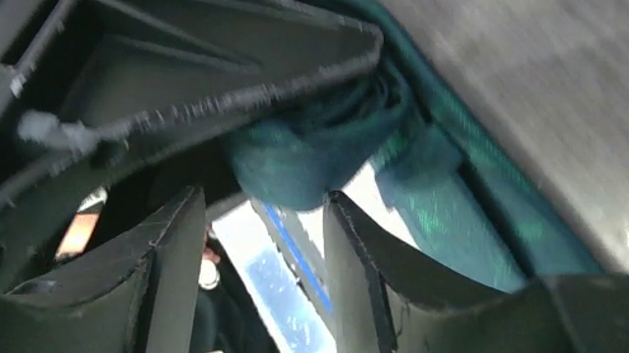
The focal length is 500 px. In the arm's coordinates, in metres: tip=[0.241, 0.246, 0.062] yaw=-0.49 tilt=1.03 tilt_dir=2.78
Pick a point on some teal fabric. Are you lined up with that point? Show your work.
Teal fabric: at (473, 212)
Where the gripper would land if lowered straight down: (372, 139)
Offset right in the picture: about 0.038 m
Offset up in the picture: about 0.008 m (as if seen from straight overhead; perspective puts the point's pixel below the landing spot)
Picture right, in the arm's axes = (cos(yaw), sin(yaw)) = (cos(-0.49), sin(-0.49)) = (0.882, -0.471)
Picture up, in the arm's axes = (-sin(yaw), cos(yaw)) = (0.471, 0.882)
Move = offset right * picture right + offset up * picture up = 0.038 * (0.882, -0.471) + 0.008 * (0.471, 0.882) = (0.037, -0.011) m
Goal = tip + move = (0.241, 0.246) + (0.037, -0.011) = (0.278, 0.235) m
Distance to move = sqrt(0.037^2 + (-0.011)^2) = 0.039 m
Lined up (within 0.02 m)? 0.039 >= 0.02, so no
